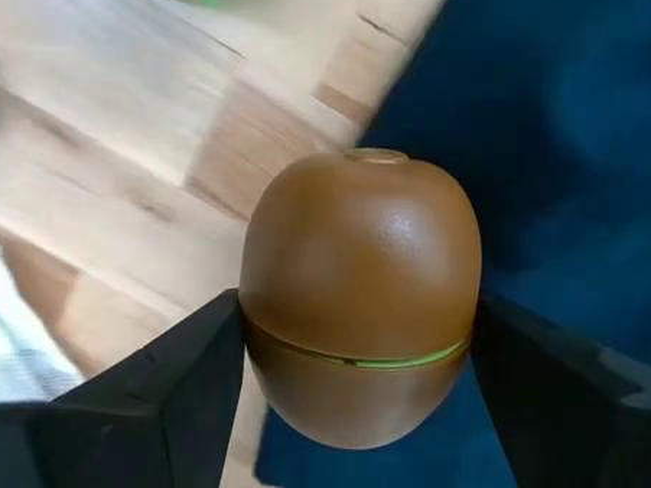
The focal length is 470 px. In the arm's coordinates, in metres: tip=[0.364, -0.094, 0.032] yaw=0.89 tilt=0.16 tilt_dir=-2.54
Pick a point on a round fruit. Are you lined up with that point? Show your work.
Round fruit: pixel (361, 316)
Going straight down, the gripper lands at: (363, 309)
Offset right in the image ~ 0.001 m
Offset up in the image ~ 0.011 m
Image right, in the arm's axes = (cos(yaw), sin(yaw)) = (cos(0.89), sin(0.89)) = (0.629, 0.777)
Image up, in the arm's axes = (-sin(yaw), cos(yaw)) = (-0.777, 0.629)
Move = offset right * image right + offset up * image up = 0.001 * (0.629, 0.777) + 0.011 * (-0.777, 0.629) = (-0.008, 0.008) m
Goal = tip + move = (0.364, -0.094) + (-0.008, 0.008) = (0.356, -0.086) m
Length of the move = sqrt((-0.008)**2 + 0.008**2) = 0.011 m
Lined up (within 0.02 m)? 0.011 < 0.02, so yes
